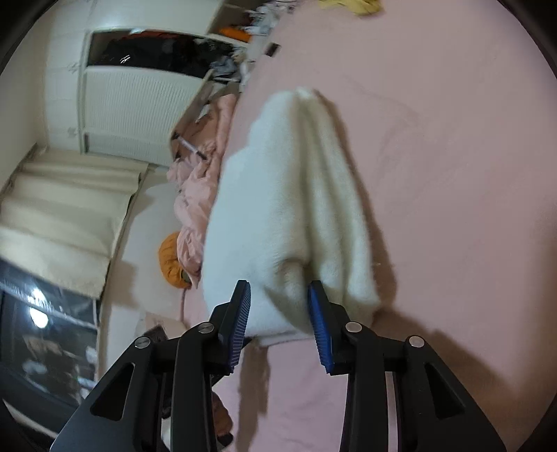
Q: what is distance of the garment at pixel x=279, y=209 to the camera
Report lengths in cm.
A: 13.7 centimeters.
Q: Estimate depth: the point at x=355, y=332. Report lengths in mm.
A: Approximately 72 millimeters.
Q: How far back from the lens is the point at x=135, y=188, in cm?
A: The camera is 148.5 centimeters from the point at x=135, y=188.
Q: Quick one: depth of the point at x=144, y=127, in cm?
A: It's 137.4 centimeters away.
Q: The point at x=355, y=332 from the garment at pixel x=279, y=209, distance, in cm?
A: That's roughly 8.9 centimeters.
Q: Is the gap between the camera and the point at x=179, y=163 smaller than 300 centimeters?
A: yes
